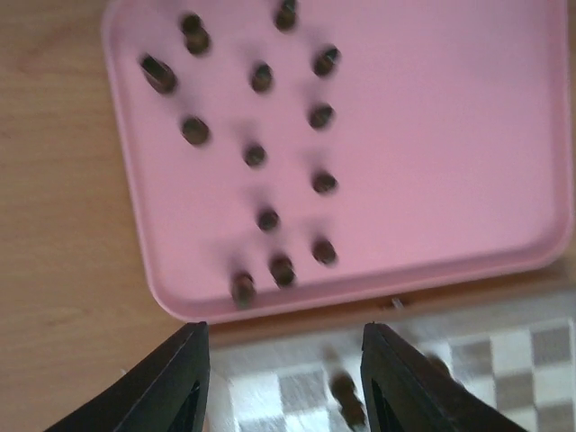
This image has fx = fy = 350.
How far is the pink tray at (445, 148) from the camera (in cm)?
24.9
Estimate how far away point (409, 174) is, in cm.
25.3
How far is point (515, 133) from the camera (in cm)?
25.7
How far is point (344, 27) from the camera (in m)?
0.238
